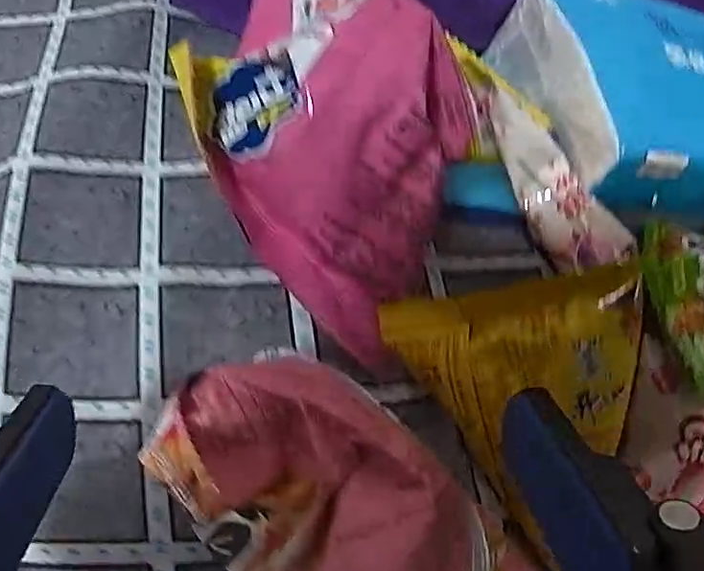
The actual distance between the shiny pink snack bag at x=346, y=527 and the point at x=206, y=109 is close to 109 millimetres.
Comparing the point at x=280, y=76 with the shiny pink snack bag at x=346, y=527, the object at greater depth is the point at x=280, y=76.
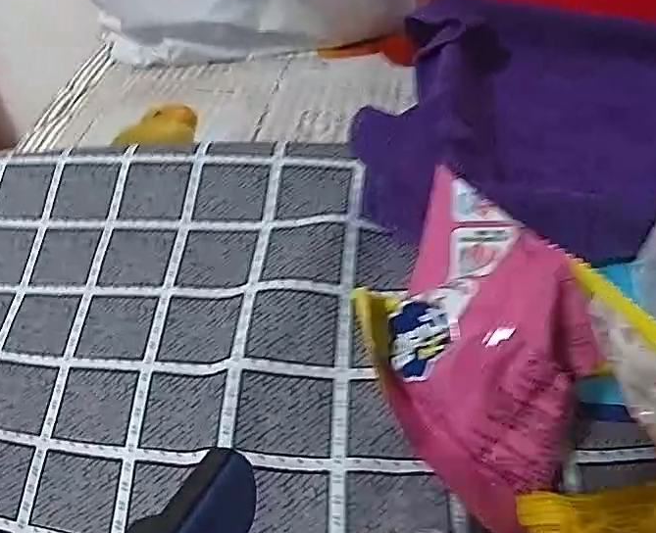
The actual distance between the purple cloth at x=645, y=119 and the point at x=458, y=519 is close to 276 millimetres.
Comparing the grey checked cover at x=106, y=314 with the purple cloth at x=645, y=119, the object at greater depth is the purple cloth.
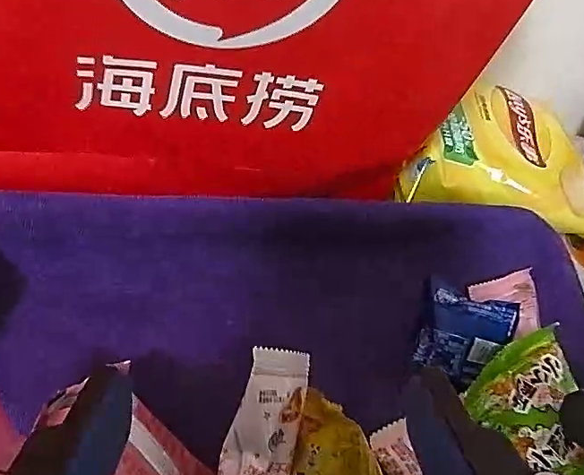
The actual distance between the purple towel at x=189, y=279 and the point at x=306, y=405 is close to 96 millimetres.
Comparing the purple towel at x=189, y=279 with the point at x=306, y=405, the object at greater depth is the purple towel at x=189, y=279.
